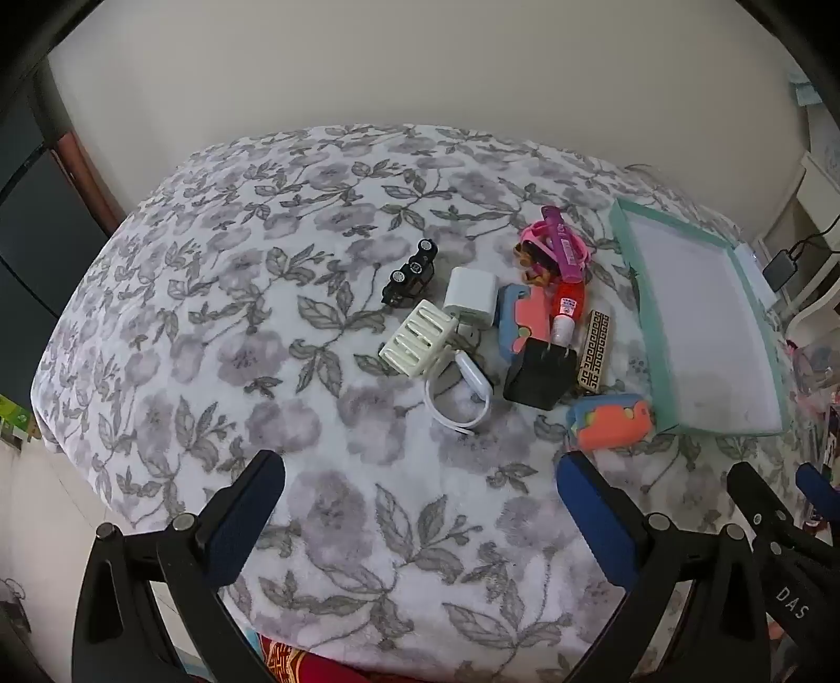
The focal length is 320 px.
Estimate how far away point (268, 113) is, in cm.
48.2
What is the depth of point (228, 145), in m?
0.516
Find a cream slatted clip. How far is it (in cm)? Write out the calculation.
Position in the image: (418, 340)
Edge pixels: (395, 368), (442, 311)
Apparent size = sqrt((442 - 395)^2 + (368 - 311)^2) = 74 px
Actual size ≈ 5.0 cm
Distance from the camera = focal length * actual size / apparent size = 320 * 5.0 / 74 = 21.6 cm
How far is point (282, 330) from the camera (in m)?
0.277
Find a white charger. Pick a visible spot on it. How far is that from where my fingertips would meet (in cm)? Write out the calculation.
Where the fingertips would meet: pixel (418, 445), depth ≈ 13.1 cm
White charger: pixel (471, 292), depth ≈ 25.6 cm
Ahead = object depth - fingertip depth = 25.6 - 13.1 = 12.5 cm
Right of the fingertips ≈ 4.3 cm
Down from the fingertips ≈ -9.0 cm
Straight-line distance = sqrt(ahead^2 + right^2 + down^2) = sqrt(12.5^2 + 4.3^2 + (-9.0)^2) = 16.0 cm
